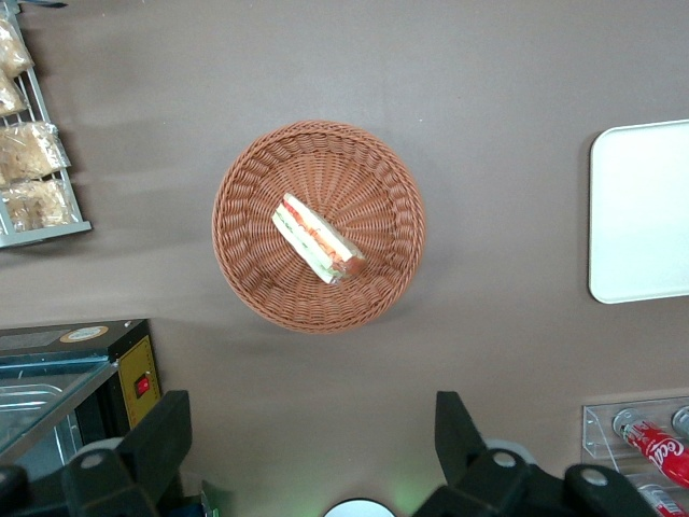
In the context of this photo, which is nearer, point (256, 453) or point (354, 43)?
point (354, 43)

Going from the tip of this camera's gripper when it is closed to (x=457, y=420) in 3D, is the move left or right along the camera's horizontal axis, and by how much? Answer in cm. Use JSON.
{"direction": "right", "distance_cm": 4.5}

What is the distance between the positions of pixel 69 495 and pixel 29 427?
15.99 inches

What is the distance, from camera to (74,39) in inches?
22.30

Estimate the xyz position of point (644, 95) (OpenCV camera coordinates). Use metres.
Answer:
(0.422, -0.240, 0.591)

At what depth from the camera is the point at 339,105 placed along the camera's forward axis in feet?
1.933

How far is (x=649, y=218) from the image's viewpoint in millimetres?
625

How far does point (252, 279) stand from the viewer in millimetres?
611

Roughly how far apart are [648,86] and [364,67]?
0.404m

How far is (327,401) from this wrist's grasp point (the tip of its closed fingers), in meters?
0.553

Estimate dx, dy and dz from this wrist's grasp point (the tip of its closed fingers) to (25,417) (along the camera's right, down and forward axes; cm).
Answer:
(-31.8, 10.5, 26.3)

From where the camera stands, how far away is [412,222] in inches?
22.75

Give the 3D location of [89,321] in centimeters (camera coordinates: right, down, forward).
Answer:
(-40.5, 9.0, 65.3)

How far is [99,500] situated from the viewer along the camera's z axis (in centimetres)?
8.6

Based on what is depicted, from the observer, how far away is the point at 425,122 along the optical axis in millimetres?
596

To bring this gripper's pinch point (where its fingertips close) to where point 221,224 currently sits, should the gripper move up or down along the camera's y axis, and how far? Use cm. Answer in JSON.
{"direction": "up", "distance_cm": 10.6}

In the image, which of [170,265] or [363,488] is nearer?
[170,265]

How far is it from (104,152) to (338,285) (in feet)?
1.279

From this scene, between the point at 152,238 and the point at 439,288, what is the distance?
0.444 meters

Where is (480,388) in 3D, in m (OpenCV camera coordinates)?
(0.219, 0.204, 0.685)

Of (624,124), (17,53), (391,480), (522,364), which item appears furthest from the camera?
(391,480)

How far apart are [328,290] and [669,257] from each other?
52.5 cm

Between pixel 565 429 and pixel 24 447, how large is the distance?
748mm

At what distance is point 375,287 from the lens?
0.618m

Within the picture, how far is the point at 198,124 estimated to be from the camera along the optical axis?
0.592 m

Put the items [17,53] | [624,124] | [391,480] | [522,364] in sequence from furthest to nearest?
[391,480]
[522,364]
[624,124]
[17,53]
